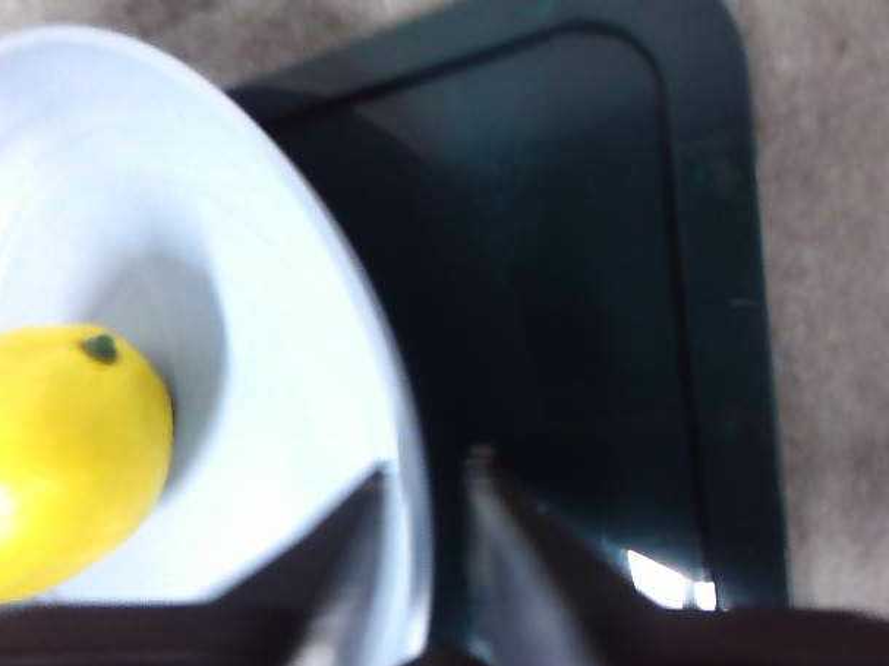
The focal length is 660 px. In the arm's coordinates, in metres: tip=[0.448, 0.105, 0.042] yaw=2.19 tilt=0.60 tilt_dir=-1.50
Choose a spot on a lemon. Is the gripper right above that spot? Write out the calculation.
Lemon: pixel (38, 454)
Spot straight below the gripper: (437, 507)
Error right in the picture ≈ -0.073 m
Error up in the picture ≈ 0.006 m
Picture right, in the arm's axes = (cos(yaw), sin(yaw)) = (cos(2.19), sin(2.19)) = (-0.580, 0.814)
Picture up, in the arm's axes = (-sin(yaw), cos(yaw)) = (-0.814, -0.580)
Move = error right × picture right + error up × picture up = -0.073 × (-0.580, 0.814) + 0.006 × (-0.814, -0.580) = (0.037, -0.063) m
Target = tip + move = (0.448, 0.105) + (0.037, -0.063) = (0.485, 0.042) m
Length of the move = √(0.037² + (-0.063)²) = 0.073 m
Lined up (within 0.02 m)? 0.073 ≥ 0.02, so no
